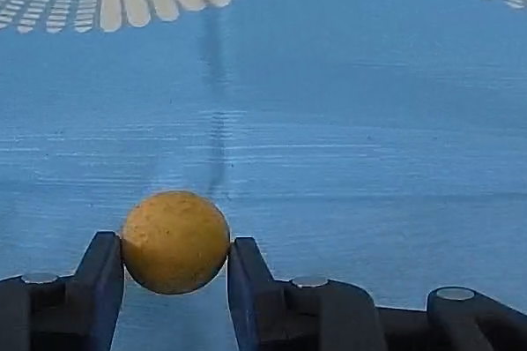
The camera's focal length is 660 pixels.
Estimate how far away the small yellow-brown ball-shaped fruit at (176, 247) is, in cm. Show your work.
Physical size: about 2.1 cm
Opposite edges: (168, 191), (183, 294)
Size in the image = sqrt((183 - 168)^2 + (294 - 191)^2) = 104 px
Depth = focal length * physical size / size in the image = 660 * 2.1 / 104 = 13.3 cm
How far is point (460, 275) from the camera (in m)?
0.19
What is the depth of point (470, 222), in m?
0.21
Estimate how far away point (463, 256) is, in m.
0.20
